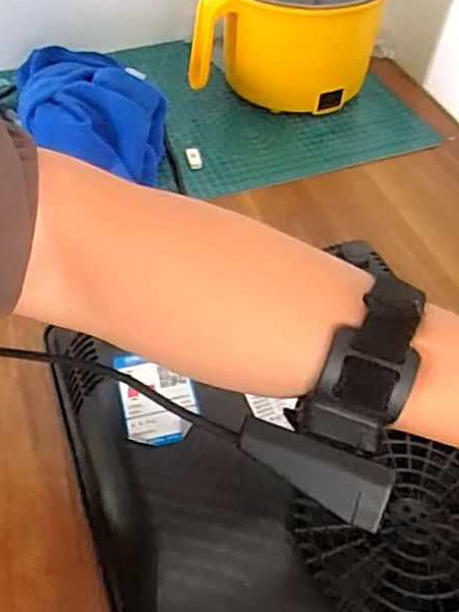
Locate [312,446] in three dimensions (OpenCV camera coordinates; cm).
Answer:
(3.5, 6.0, 28.0)

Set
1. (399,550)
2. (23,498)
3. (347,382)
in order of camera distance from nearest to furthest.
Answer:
(347,382), (399,550), (23,498)

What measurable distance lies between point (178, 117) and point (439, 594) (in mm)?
513

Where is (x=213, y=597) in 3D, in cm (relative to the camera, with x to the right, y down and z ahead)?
(-0.9, 14.5, 32.3)

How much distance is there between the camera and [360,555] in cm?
33.0

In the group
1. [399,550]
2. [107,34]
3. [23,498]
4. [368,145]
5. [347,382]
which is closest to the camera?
[347,382]

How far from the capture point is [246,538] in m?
0.334

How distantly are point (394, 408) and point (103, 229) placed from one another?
14.0 cm

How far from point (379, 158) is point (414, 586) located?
0.415 meters

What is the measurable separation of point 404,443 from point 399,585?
0.078 metres

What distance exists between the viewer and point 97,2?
28.04 inches

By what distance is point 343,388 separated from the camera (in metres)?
0.263

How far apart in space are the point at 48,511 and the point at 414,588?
0.690 ft

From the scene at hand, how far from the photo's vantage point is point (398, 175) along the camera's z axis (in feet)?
2.015

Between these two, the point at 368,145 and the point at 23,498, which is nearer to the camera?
the point at 23,498

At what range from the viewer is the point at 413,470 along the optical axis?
361 mm

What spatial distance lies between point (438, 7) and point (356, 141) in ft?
0.607

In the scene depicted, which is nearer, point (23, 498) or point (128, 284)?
point (128, 284)

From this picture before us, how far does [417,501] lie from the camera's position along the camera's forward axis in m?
0.350

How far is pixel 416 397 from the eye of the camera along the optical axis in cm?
26.1

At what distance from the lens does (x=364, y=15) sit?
0.569m

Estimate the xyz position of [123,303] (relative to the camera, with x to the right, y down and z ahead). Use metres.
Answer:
(-0.046, -0.001, 0.267)

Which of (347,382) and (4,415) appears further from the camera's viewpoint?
(4,415)
